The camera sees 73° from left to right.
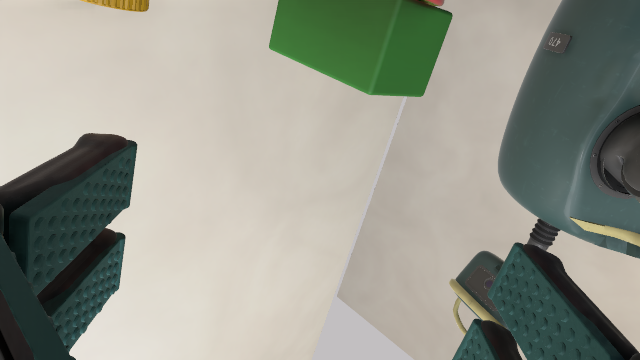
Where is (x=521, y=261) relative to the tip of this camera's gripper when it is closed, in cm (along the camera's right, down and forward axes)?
(6.1, -0.3, -0.9)

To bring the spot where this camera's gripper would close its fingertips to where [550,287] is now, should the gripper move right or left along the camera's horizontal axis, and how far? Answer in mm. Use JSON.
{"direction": "right", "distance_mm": 62}

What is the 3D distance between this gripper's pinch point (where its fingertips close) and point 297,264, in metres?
0.94

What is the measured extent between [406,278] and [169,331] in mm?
1841

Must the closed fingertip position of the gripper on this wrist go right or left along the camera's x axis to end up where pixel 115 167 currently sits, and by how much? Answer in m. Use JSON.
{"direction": "left", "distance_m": 0.049}

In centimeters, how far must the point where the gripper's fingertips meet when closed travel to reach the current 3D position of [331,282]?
114.1

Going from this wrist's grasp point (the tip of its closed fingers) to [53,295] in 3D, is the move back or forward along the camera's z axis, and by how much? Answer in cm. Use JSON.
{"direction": "back", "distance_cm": 3.3}

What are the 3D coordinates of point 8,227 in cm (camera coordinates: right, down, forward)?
(-6.0, 0.9, 8.3)

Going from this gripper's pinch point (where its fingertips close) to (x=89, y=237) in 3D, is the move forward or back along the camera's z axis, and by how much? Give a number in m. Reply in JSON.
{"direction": "back", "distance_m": 0.030}

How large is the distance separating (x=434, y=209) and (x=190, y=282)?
1714mm

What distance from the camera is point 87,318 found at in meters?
0.12

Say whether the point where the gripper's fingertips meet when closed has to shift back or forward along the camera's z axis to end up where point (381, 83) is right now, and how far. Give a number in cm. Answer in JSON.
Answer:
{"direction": "forward", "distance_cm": 4.6}

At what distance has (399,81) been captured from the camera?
18.8 cm

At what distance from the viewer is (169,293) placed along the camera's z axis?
30.30 inches

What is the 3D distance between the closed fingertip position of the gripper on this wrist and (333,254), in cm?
105.1

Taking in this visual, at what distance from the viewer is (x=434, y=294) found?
235.8 cm

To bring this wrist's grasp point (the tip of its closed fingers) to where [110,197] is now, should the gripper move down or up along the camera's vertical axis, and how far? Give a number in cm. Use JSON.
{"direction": "up", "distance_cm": 2.2}

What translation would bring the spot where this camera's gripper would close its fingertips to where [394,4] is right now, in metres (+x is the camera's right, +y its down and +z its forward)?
(0.031, -0.093, 0.032)

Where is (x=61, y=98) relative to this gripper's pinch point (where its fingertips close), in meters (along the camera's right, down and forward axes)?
(-0.292, -0.119, 0.357)

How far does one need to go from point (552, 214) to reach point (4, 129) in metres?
0.78
